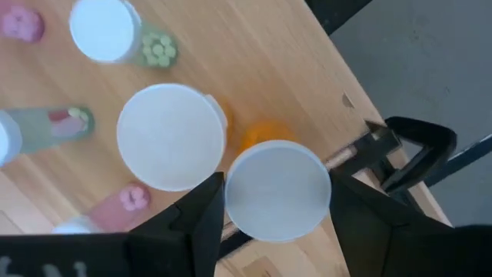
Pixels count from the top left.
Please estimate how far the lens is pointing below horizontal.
78 degrees
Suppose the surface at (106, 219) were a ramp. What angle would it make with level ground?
1 degree
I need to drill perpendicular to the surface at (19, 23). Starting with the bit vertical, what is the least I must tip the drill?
4 degrees
